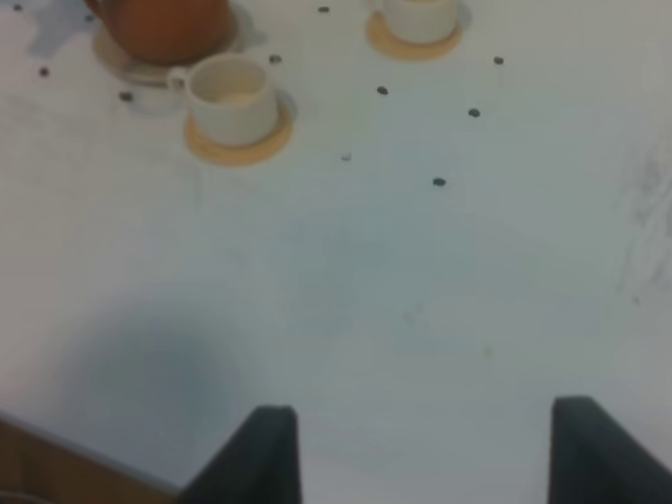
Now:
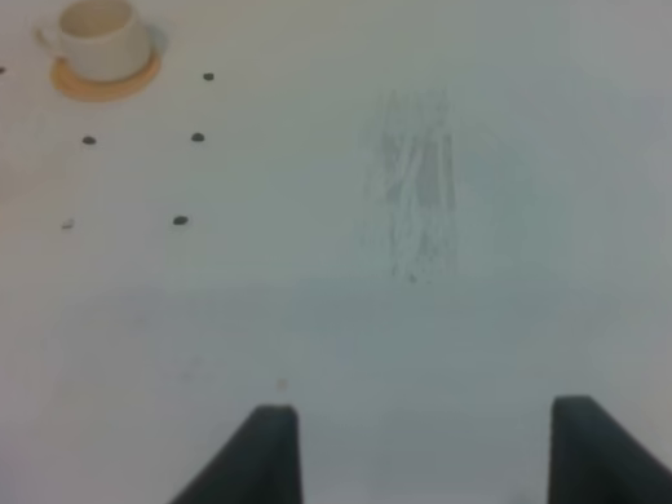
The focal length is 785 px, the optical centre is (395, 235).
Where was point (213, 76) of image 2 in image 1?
[503, 61]
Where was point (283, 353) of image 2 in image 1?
[497, 326]
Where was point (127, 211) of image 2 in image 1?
[397, 160]
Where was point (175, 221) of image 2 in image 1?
[434, 181]
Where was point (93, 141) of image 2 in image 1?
[385, 92]
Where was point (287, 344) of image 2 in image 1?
[503, 319]
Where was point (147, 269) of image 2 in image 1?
[401, 215]
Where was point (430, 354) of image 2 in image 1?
[635, 376]
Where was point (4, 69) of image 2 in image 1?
[328, 9]
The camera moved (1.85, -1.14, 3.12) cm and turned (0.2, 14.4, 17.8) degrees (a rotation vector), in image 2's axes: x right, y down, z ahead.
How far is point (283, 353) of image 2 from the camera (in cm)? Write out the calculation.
In image 1: (497, 326)
Lens distortion: small
Corrected for the turn = (497, 326) rotated by (-0.2, -14.4, -17.8) degrees = (325, 323)
Shift in x = 325 - 283 = 42 px
Pixels from centre = 325 - 395 = -70 px
Depth = (focal length * move right - pixels from centre * move ahead) / shift = (785 * 1.85 - (-70) * 3.12) / 42 = (1452.25 - (-218.4)) / 42 = 1670.65 / 42 = 39.8 cm
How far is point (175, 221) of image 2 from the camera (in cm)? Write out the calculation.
In image 1: (434, 181)
Lens distortion: small
Corrected for the turn = (434, 181) rotated by (-0.2, -14.4, -17.8) degrees = (219, 204)
Shift in x = 219 - 175 = 44 px
Pixels from centre = 219 - 395 = -176 px
Depth = (focal length * move right - pixels from centre * move ahead) / shift = (785 * 1.85 - (-176) * 3.12) / 44 = (1452.25 - (-549.12)) / 44 = 2001.37 / 44 = 45.5 cm
